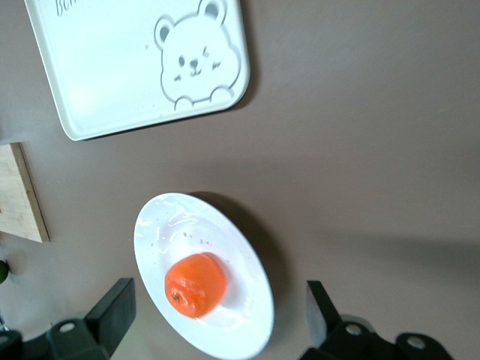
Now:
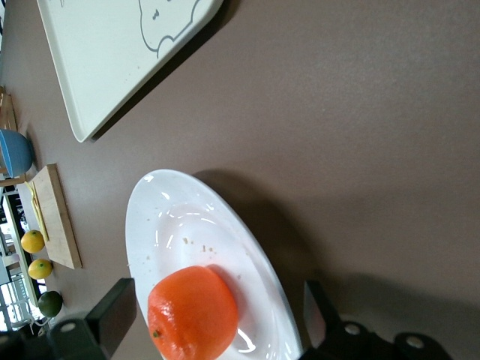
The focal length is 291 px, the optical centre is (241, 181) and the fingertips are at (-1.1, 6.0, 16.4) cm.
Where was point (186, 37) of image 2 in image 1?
[206, 110]
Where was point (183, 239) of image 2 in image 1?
[183, 233]
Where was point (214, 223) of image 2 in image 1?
[211, 226]
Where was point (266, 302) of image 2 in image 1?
[248, 277]
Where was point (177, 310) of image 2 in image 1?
[191, 283]
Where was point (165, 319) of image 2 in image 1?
[183, 289]
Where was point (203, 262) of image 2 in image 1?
[200, 250]
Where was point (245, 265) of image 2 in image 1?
[234, 254]
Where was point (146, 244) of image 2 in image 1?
[151, 236]
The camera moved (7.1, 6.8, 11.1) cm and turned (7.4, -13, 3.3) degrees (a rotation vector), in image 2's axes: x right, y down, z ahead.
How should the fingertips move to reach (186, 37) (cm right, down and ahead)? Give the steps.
Match in image 1: (206, 110)
Lens distortion: small
Corrected for the turn = (206, 110) rotated by (-7.4, 13, -3.3) degrees = (270, 149)
Disparity in y = 149 - 37 = 112 px
Pixels from centre = 149 - 181 = -32 px
Depth = (focal length × move down - pixels from centre × move ahead) / disparity = (291 × 6.8 - (-32) × 11.1) / 112 = (1978.8 - (-355.2)) / 112 = 2334 / 112 = 20.8 cm
Right of the camera = (x - centre x) × depth / focal length = (186 - 241) × 20.8 / 291 = -3.9 cm
Down from the camera = (y - centre y) × depth / focal length = (37 - 181) × 20.8 / 291 = -10.3 cm
From the fingertips = (right, down, depth) - fingertips = (-3.9, -10.3, 20.8) - (-1.1, 6.0, 16.4) = (-2.8, -16.3, 4.4) cm
Would closing now pinch that exact spot? no
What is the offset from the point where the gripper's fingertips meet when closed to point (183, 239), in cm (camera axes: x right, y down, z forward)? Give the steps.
Match in image 1: (183, 233)
Lens distortion: small
Corrected for the turn = (183, 233) rotated by (-7.4, 13, -3.3) degrees = (253, 273)
Disparity in x = 253 - 183 = 70 px
Pixels from centre = 253 - 241 = 12 px
Depth = (focal length × move right - pixels from centre × move ahead) / disparity = (291 × 7.1 - 12 × 11.1) / 70 = (2066.1 - 133.2) / 70 = 1932.9 / 70 = 27.6 cm
Right of the camera = (x - centre x) × depth / focal length = (183 - 241) × 27.6 / 291 = -5.5 cm
Down from the camera = (y - centre y) × depth / focal length = (239 - 181) × 27.6 / 291 = 5.5 cm
From the fingertips = (right, down, depth) - fingertips = (-5.5, 5.5, 27.6) - (-1.1, 6.0, 16.4) = (-4.4, -0.5, 11.2) cm
Would closing now pinch that exact spot? no
